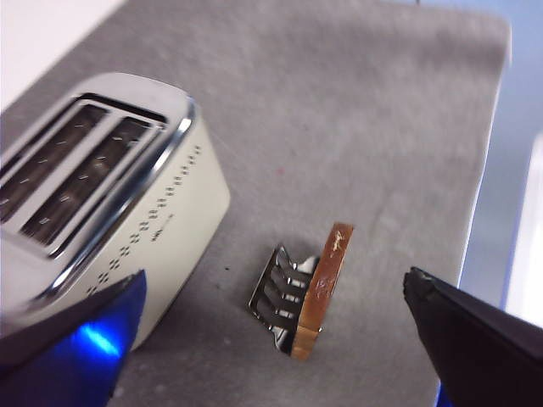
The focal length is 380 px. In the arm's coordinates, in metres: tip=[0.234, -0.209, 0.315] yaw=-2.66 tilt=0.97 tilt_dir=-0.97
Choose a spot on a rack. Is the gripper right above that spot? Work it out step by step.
Rack: pixel (279, 292)
Where the gripper would land: (331, 405)
Error right in the image ≈ -0.046 m
Error up in the image ≈ 0.109 m
Image right, in the arm's axes = (cos(yaw), sin(yaw)) = (cos(-2.66), sin(-2.66)) = (-0.886, -0.463)
Image up, in the arm's axes = (-sin(yaw), cos(yaw)) = (0.463, -0.886)
Move = error right × image right + error up × image up = -0.046 × (-0.886, -0.463) + 0.109 × (0.463, -0.886) = (0.091, -0.075) m
Target = tip + move = (0.234, -0.209) + (0.091, -0.075) = (0.325, -0.284) m
Length of the move = √(0.091² + (-0.075)²) = 0.118 m
Lined up (within 0.02 m)? 0.118 ≥ 0.02, so no
